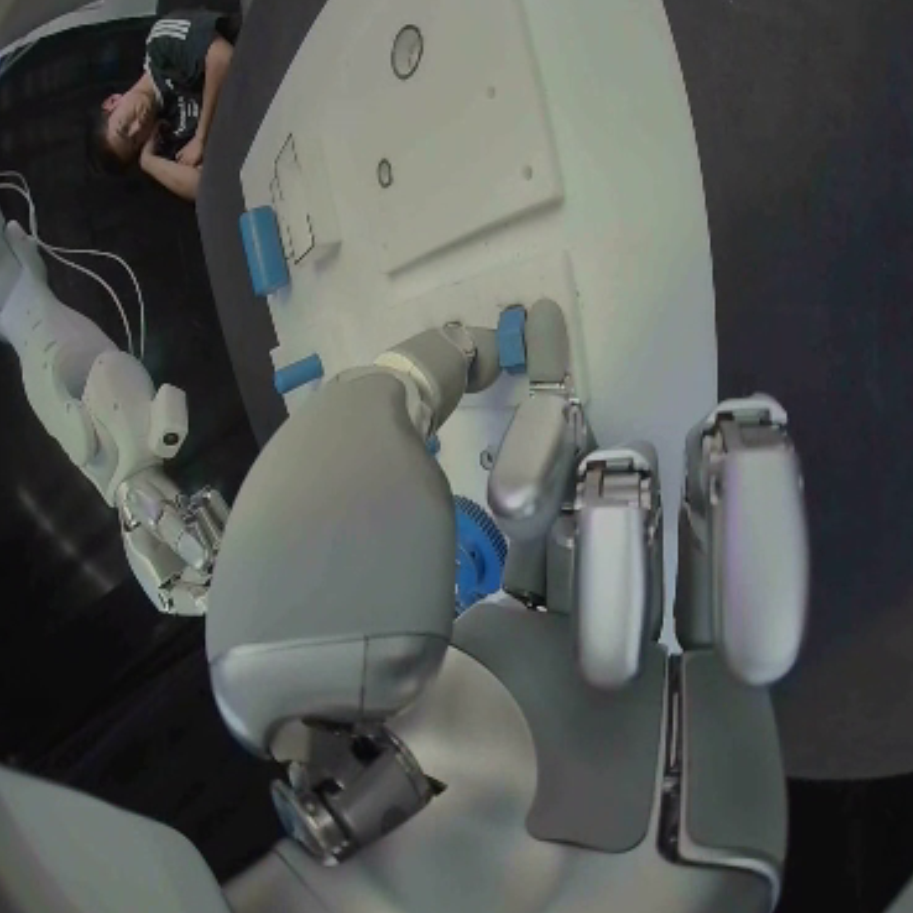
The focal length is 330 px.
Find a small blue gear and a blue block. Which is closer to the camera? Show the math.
Small blue gear: at (483, 548), depth ≈ 19.2 cm
Blue block: at (261, 226), depth ≈ 23.1 cm
Compare the depths: 19.2 < 23.1
Answer: small blue gear
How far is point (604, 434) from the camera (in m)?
0.14
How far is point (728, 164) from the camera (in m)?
0.08
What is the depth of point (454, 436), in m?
0.19
